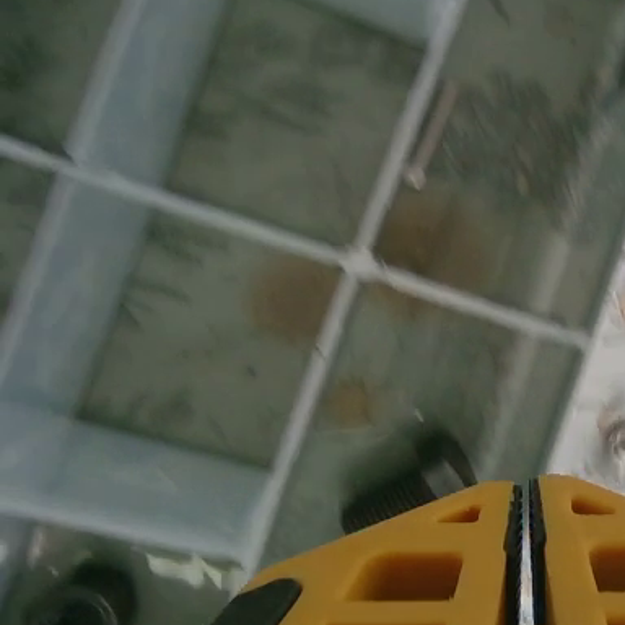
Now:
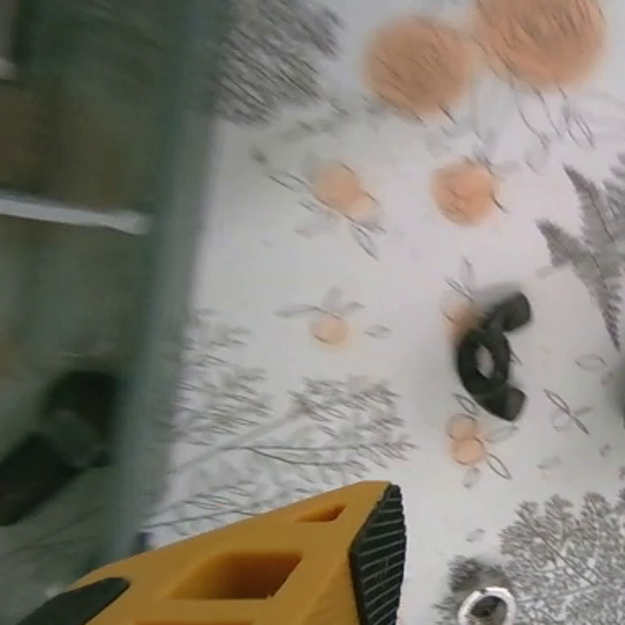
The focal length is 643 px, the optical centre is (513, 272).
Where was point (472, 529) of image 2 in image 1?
out of view
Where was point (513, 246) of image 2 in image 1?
out of view
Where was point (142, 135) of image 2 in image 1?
[505, 245]
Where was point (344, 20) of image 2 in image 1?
out of view
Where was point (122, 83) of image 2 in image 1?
[500, 202]
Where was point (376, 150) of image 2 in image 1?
out of view
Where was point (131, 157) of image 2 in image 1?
[493, 260]
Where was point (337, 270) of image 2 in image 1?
out of view
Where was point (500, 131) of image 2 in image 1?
out of view
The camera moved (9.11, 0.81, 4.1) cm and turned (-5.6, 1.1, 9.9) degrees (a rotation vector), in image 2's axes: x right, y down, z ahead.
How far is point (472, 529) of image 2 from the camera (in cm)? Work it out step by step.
Match in image 1: out of view, so can't triangulate
Depth ≈ 20.7 cm
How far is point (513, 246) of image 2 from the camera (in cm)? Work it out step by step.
Match in image 1: out of view, so can't triangulate
Depth ≈ 20.2 cm
